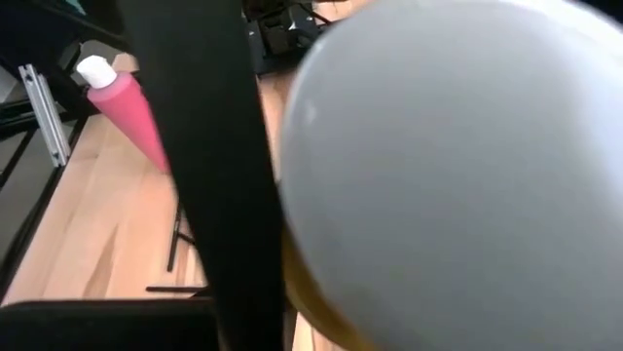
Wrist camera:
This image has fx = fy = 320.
Q: At what distance from the camera does the point at (73, 241) appear? [millimeters]
A: The camera is 398 mm from the point at (73, 241).
Q: Depth check: which is nearer the camera, the point at (160, 181) or the point at (55, 112)?
A: The point at (160, 181) is closer.
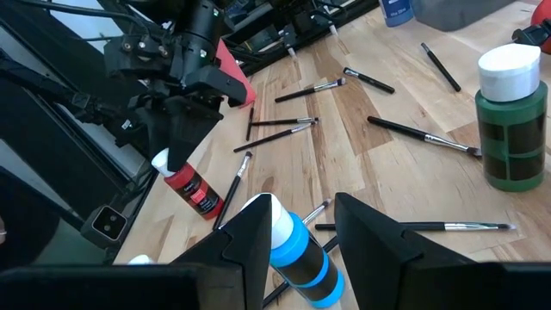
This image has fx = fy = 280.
Q: At what distance from the camera does the point at (376, 174) appear? [millimeters]
A: The camera is 273 mm from the point at (376, 174).
Q: Depth check: which is nearer the camera, the point at (254, 271) or the point at (252, 140)?
A: The point at (254, 271) is closer.
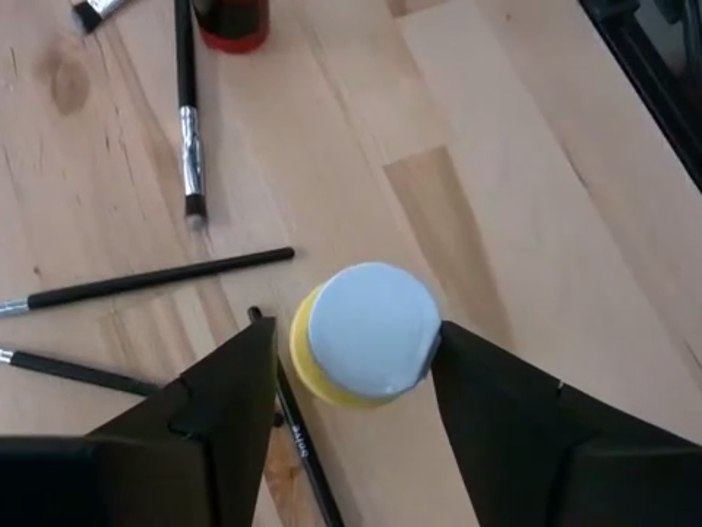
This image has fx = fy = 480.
Q: At what distance from the camera does the point at (440, 428) appear? [millimeters]
A: The camera is 191 mm from the point at (440, 428).
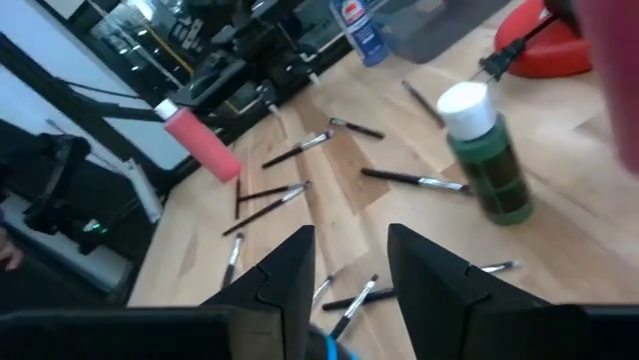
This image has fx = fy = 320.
Q: At what distance from the camera does the point at (119, 22) appear? [millimeters]
A: The camera is 3278 mm from the point at (119, 22).
